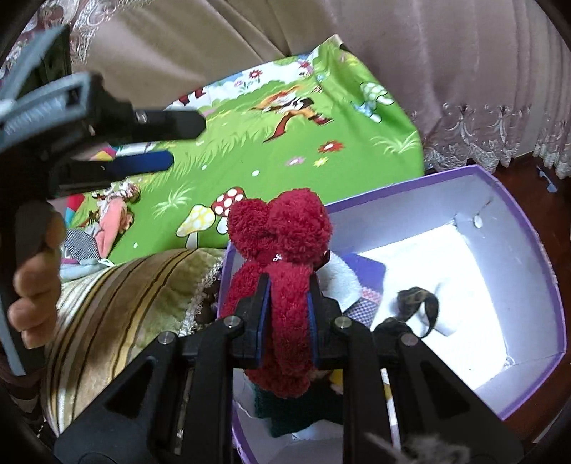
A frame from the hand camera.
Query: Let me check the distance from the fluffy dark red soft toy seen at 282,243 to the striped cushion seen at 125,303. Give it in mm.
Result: About 149mm
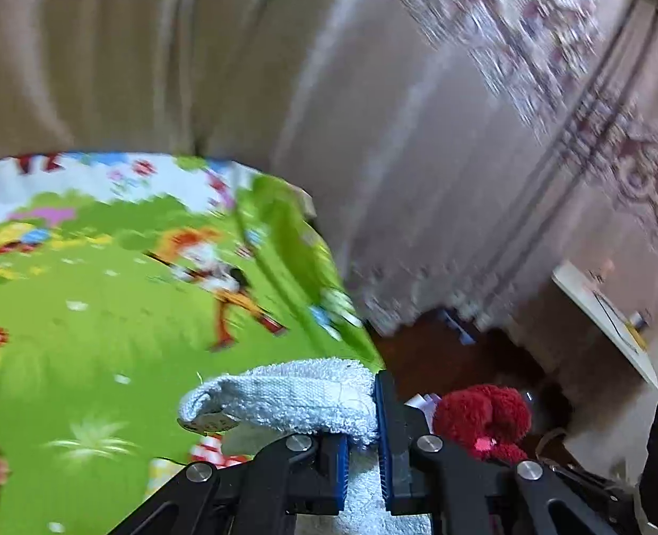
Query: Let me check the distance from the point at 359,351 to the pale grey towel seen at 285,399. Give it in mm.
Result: About 375mm
